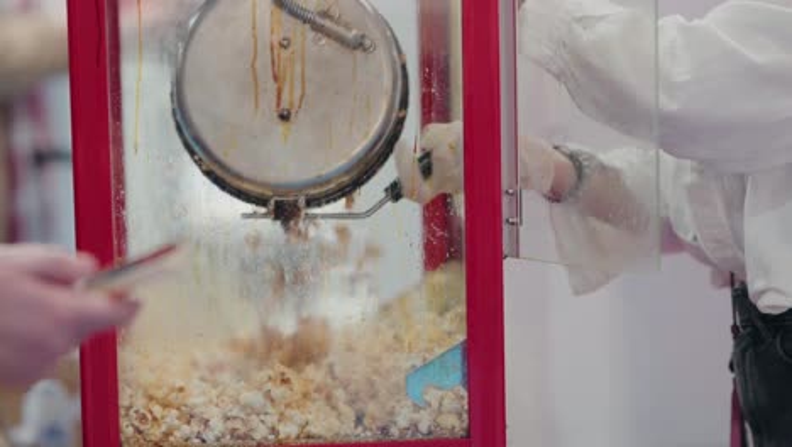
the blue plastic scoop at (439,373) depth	1.51 metres.
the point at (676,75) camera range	1.54 metres.
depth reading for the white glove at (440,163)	1.52 metres.
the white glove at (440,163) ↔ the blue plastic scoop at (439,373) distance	0.22 metres.
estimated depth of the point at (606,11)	1.54 metres.
